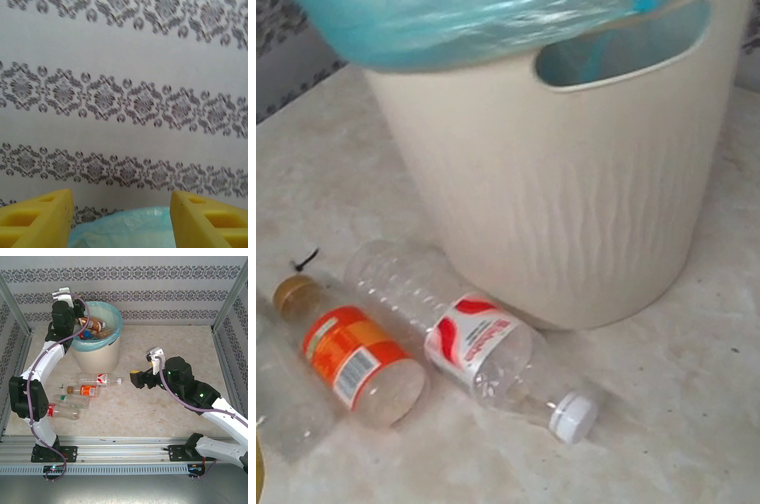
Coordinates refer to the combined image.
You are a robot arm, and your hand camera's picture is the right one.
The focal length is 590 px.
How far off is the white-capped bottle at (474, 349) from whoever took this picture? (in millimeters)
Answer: 400 mm.
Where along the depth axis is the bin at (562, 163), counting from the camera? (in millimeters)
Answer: 305 mm.
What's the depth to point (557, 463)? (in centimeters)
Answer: 40.6 cm.
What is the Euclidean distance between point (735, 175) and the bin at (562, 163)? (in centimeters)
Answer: 31.2 cm.
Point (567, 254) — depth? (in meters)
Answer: 0.370 m.
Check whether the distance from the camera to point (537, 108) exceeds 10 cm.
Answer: Yes.
